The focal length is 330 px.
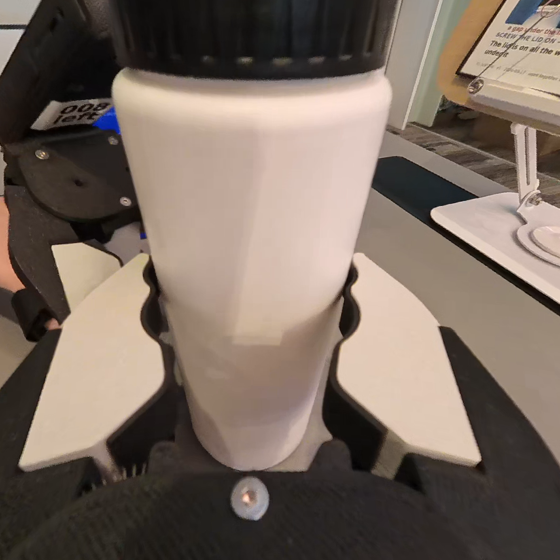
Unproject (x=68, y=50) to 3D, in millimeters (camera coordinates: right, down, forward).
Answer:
(-75, -81, 107)

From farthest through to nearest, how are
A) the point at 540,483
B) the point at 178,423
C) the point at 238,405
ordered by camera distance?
the point at 178,423 > the point at 238,405 > the point at 540,483

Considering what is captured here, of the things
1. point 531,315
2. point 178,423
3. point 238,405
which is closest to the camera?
point 238,405

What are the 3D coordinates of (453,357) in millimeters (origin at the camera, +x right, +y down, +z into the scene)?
(42, 19, 84)

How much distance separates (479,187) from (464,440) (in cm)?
50.3

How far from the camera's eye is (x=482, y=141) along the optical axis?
2.99 m

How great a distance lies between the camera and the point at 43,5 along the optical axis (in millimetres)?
103

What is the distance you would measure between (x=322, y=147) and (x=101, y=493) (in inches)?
2.91

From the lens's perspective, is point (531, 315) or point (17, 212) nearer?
point (17, 212)

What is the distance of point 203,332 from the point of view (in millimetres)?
106

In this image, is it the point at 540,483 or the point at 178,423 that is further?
the point at 178,423

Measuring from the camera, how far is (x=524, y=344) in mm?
265

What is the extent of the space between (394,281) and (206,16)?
0.09 meters

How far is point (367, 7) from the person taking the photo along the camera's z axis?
60 mm

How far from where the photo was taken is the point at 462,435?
0.07 m

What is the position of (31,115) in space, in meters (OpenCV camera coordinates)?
(-0.111, -0.073, 0.135)

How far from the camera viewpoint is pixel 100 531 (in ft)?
0.15

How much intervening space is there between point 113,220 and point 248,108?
13.0 centimetres

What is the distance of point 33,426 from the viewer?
0.06m

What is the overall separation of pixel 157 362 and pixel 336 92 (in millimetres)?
71

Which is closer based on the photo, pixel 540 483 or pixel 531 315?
pixel 540 483

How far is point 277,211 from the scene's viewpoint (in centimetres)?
7.5
